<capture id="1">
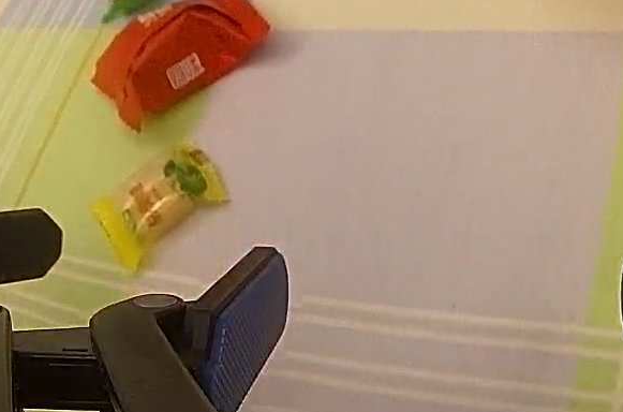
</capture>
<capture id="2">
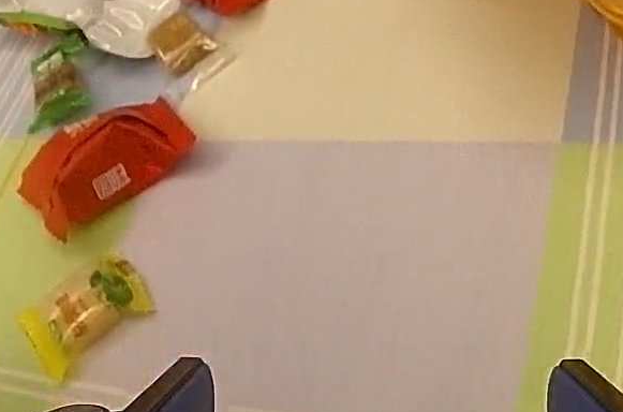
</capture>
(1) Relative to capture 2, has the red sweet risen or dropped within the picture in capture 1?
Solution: Risen.
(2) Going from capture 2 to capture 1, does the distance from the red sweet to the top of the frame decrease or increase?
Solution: Decrease.
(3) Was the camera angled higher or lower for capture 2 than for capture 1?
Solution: Higher.
